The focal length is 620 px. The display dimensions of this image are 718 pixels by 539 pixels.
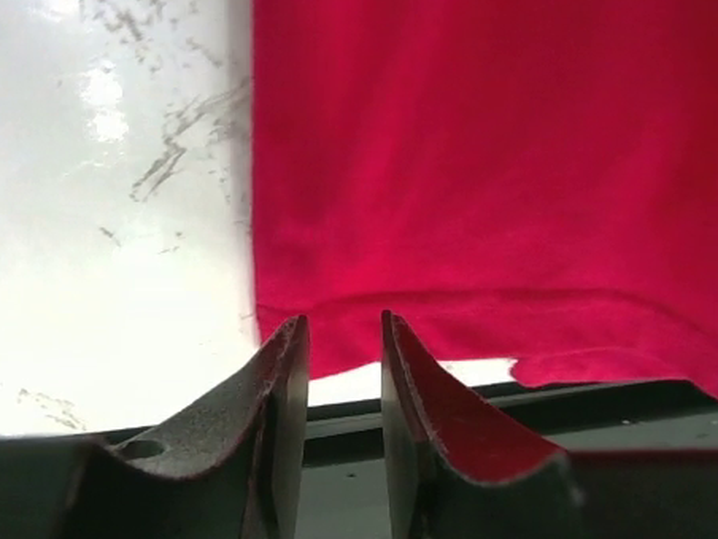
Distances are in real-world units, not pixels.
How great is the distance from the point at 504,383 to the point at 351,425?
0.058m

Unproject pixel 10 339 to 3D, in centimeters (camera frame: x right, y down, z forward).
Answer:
(-9.7, 1.9, 17.1)

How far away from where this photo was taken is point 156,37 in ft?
0.411

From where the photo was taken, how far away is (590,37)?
0.141 m

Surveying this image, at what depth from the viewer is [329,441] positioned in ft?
0.770

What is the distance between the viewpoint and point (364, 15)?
0.419ft

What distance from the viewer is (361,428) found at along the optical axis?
0.764 ft

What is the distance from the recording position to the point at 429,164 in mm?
156

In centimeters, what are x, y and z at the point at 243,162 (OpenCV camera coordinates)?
(-2.8, -2.5, 14.8)

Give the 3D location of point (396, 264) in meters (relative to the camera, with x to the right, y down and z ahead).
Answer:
(0.010, -0.001, 0.175)

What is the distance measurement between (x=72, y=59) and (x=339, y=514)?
0.206m

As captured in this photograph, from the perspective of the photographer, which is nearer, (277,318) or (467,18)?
(467,18)

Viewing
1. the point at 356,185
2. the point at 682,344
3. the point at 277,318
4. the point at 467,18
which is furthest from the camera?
the point at 682,344

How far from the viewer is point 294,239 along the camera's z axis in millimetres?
162

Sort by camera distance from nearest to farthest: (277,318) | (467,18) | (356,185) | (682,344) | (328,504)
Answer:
(467,18) < (356,185) < (277,318) < (682,344) < (328,504)

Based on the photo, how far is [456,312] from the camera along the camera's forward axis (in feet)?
0.621

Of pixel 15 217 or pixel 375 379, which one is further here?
pixel 375 379

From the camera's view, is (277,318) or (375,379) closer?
(277,318)

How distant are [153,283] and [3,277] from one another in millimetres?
37

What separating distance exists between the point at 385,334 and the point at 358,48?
7.0 cm

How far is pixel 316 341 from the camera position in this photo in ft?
0.609

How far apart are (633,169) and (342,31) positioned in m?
0.090

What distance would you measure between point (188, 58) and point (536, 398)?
182mm
